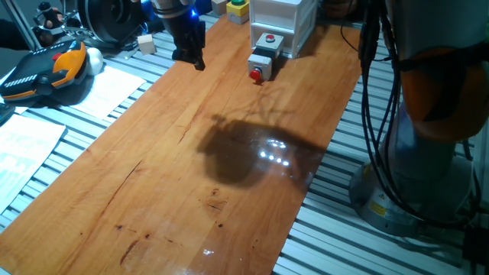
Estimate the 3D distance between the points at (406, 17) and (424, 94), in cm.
11.0
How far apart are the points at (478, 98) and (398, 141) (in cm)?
21.8
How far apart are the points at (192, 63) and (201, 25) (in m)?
0.090
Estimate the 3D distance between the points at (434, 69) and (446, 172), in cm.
26.6
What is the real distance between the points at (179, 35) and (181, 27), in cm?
2.0
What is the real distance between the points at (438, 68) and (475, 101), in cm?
6.7
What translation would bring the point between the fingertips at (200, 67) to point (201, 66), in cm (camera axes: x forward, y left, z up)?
-2.0, -0.4, -0.2
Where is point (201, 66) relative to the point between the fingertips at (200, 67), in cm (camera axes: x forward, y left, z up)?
-2.1, -0.4, -0.1
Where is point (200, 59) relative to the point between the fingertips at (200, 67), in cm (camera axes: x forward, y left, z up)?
-1.8, -0.2, 1.4
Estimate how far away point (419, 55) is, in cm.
48.4
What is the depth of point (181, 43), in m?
0.739
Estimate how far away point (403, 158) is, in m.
0.670
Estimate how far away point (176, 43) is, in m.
0.745
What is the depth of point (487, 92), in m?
0.473
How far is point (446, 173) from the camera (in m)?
0.656
